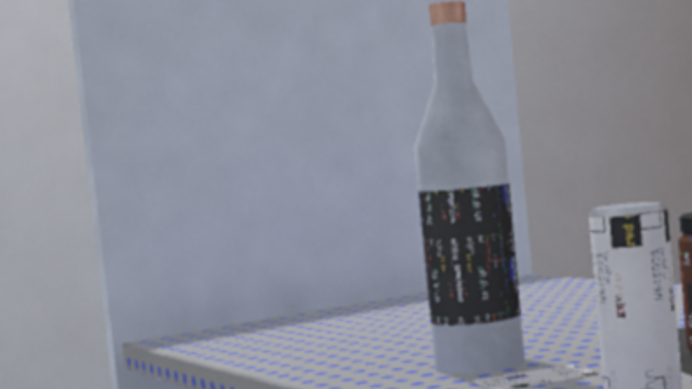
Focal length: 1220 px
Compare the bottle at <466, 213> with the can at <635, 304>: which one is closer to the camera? the can
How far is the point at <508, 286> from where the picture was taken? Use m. 0.986 metres
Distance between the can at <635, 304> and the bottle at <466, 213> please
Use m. 0.220 metres
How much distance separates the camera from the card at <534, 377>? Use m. 0.931 metres
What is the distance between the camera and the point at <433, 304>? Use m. 1.000 metres
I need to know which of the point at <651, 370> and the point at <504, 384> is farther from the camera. the point at <504, 384>
